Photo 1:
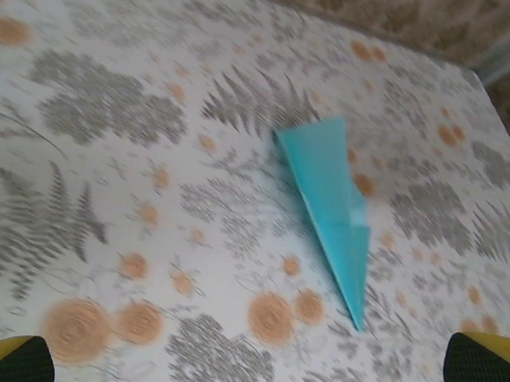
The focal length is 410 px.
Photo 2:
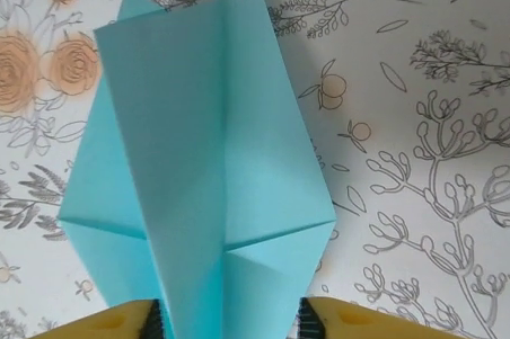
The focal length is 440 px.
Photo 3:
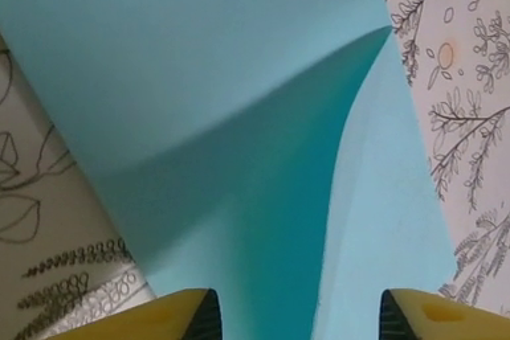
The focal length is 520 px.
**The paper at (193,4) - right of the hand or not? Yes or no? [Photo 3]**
no

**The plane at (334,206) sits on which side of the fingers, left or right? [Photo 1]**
right

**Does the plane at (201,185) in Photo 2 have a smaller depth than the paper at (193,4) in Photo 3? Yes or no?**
no

